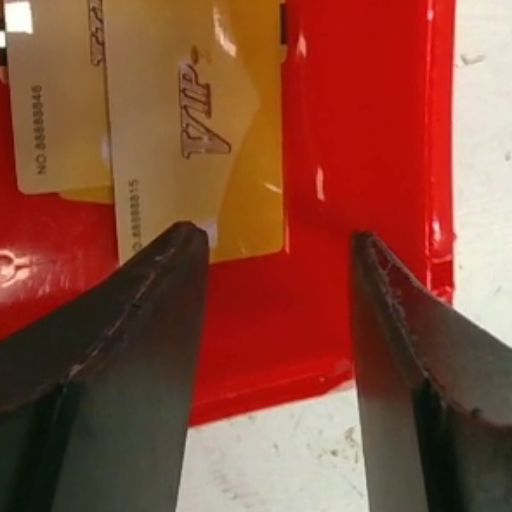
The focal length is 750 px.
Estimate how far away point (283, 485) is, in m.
0.276
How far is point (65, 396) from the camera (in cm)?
6.8
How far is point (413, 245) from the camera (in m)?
0.190
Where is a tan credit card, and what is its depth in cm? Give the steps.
Location: (188, 35)
Opposite edges: (111, 124), (279, 122)
Size in the image = √((279 − 111)² + (124 − 122)²) = 168 px
True size ≈ 5.2 cm
Distance = focal length × true size ÷ size in the image = 750 × 5.2 ÷ 168 = 23.2 cm
